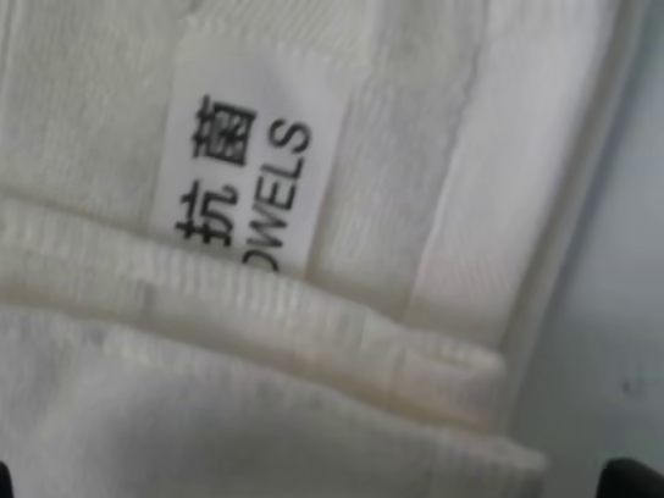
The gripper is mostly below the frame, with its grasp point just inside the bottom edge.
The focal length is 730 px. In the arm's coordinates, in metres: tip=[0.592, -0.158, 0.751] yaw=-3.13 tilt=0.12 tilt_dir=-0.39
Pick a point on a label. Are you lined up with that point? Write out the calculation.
Label: at (249, 171)
Where the gripper would land: (304, 441)
Error right in the picture ≈ -0.010 m
Error up in the picture ≈ 0.047 m
Picture right, in the arm's axes = (cos(yaw), sin(yaw)) = (cos(-3.13), sin(-3.13)) = (-1.000, -0.012)
Picture up, in the arm's axes = (-sin(yaw), cos(yaw)) = (0.012, -1.000)
Move = error right × picture right + error up × picture up = -0.010 × (-1.000, -0.012) + 0.047 × (0.012, -1.000) = (0.011, -0.047) m
Target = tip + move = (0.592, -0.158) + (0.011, -0.047) = (0.603, -0.205) m
Distance to move = √(0.011² + (-0.047)²) = 0.048 m
Lined up (within 0.02 m)? 0.048 ≥ 0.02, so no
